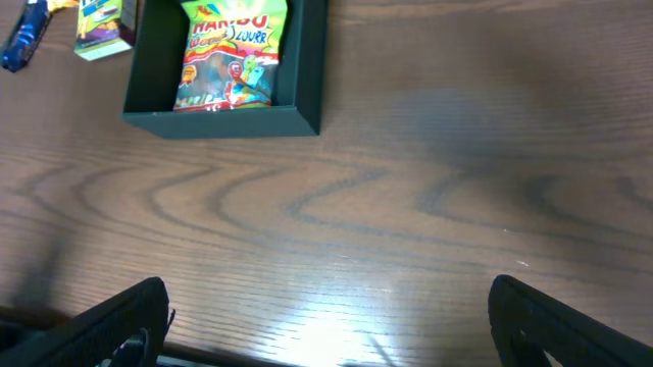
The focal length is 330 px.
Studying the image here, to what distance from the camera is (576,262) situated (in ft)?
0.95

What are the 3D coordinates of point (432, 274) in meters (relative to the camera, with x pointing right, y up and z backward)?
(0.103, -0.088, -0.314)

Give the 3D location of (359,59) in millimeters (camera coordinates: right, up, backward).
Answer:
(41, 141, -380)

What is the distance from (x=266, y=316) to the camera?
1.125 feet

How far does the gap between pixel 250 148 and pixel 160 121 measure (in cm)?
9.8

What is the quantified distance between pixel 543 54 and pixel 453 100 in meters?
0.10

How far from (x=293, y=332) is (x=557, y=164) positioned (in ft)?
0.99

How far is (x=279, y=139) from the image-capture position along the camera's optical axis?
382 mm

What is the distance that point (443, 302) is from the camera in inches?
12.09

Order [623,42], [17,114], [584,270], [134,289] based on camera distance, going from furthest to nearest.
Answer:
[17,114] → [623,42] → [584,270] → [134,289]

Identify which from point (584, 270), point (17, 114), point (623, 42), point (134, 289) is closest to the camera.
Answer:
point (134, 289)

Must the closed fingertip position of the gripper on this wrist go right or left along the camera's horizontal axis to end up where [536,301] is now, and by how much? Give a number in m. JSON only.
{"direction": "right", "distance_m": 0.049}

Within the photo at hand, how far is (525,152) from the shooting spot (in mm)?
318

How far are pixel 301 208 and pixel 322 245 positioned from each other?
0.05 metres

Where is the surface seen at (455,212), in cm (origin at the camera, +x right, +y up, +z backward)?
(12.8, -3.0, -32.1)

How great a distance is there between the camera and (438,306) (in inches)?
12.10

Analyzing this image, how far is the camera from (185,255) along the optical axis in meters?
0.38

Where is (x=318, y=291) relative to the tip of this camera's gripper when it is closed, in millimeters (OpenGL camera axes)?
(-5, -76, -241)

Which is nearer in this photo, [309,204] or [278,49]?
[309,204]

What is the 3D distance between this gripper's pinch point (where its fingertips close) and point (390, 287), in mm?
245

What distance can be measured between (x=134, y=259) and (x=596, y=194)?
1.610 ft

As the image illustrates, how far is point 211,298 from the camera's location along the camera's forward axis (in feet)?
1.19

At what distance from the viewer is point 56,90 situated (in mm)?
484

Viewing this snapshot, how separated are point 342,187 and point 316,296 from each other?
0.12 metres

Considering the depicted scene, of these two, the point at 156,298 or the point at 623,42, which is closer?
the point at 156,298

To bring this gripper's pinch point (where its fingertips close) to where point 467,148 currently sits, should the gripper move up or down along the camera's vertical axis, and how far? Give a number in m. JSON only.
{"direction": "up", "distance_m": 0.069}

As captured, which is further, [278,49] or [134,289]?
[278,49]
